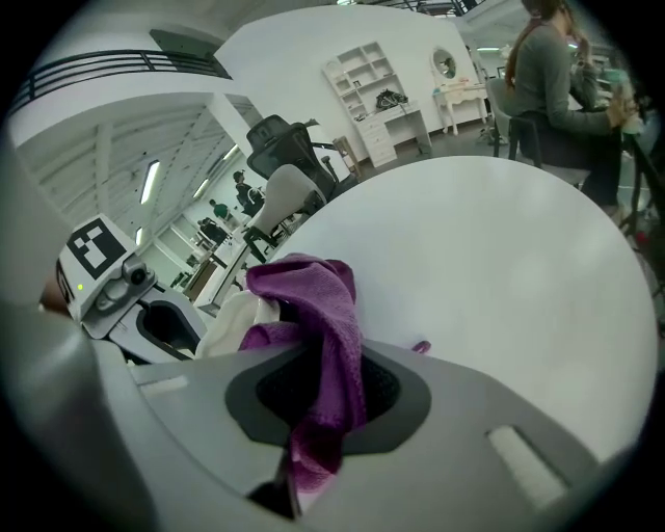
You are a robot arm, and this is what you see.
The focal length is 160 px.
point column 383, row 141 depth estimate ... 206.0 cm
distance camera to point column 331, row 189 ... 136.4 cm
depth of point column 354, row 230 ... 23.6 cm
camera range to point column 348, row 380 ... 7.6 cm
